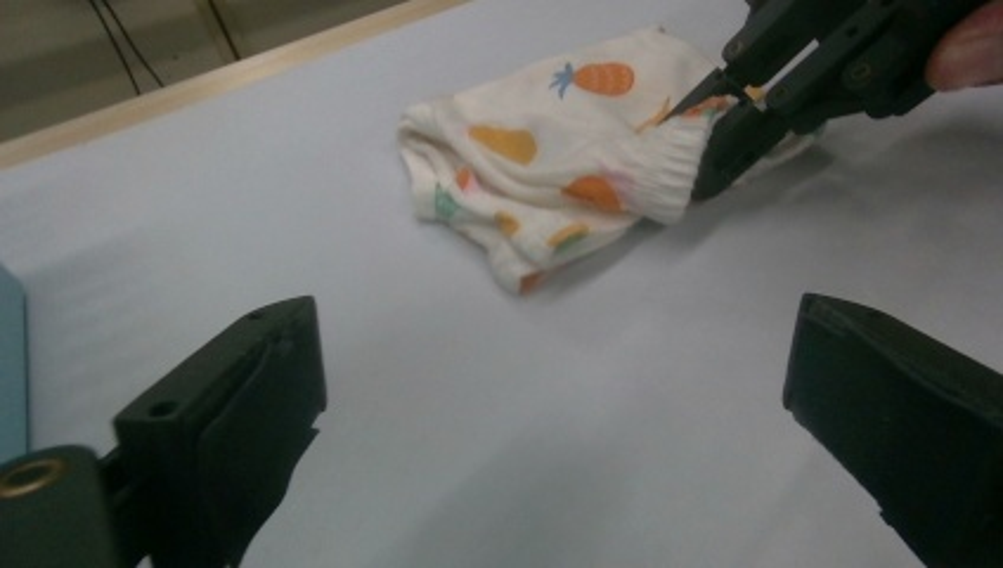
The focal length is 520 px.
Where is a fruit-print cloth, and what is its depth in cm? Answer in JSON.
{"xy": [547, 159], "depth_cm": 20.8}
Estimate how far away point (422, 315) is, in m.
0.179
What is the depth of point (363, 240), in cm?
20.9
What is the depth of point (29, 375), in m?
0.177
